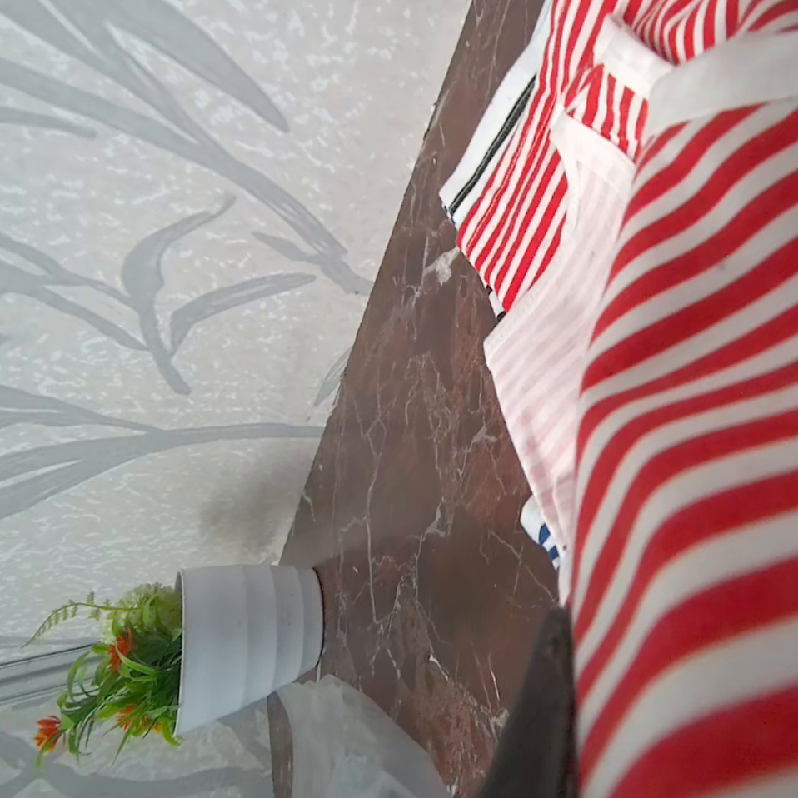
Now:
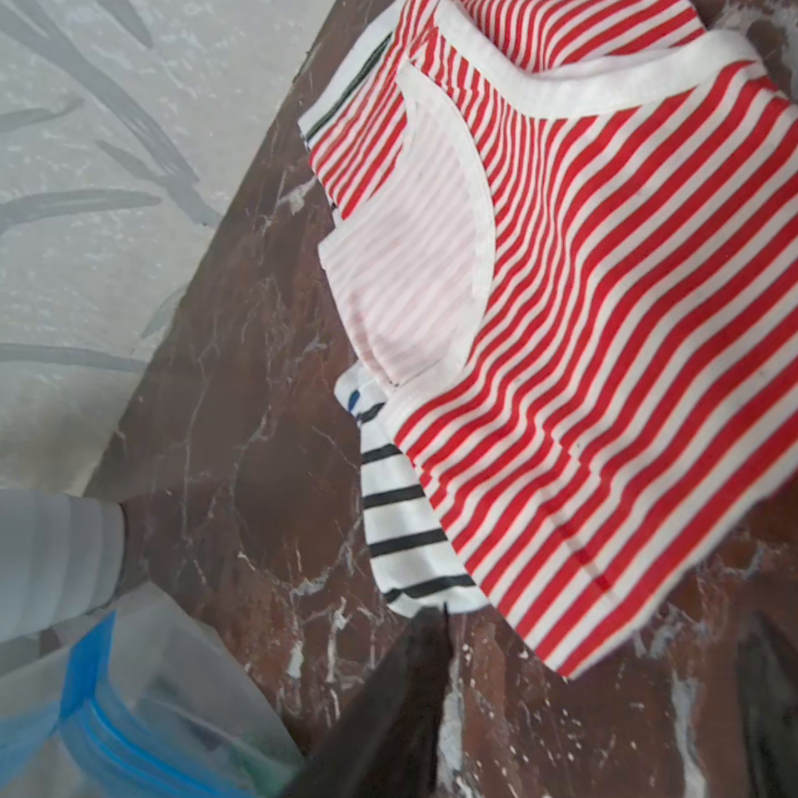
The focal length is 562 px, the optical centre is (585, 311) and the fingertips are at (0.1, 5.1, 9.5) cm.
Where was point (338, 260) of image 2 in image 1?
[504, 365]
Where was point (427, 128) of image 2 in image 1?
[596, 193]
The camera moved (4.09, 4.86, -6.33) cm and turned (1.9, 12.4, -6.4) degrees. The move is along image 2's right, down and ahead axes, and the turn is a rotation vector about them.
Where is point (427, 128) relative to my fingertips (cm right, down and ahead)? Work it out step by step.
Same point in image 1: (596, 193)
Lens distortion: small, but non-square pixels can throw off triangulation
Estimated depth ≈ 28.8 cm
Right of the camera ≈ -8.1 cm
Down from the camera ≈ -8.8 cm
From the fingertips = (right, down, depth) - fingertips = (-8.1, -8.8, 28.8) - (0.1, 5.1, 9.5) = (-8.2, -13.9, 19.3) cm
Between the fingers? no
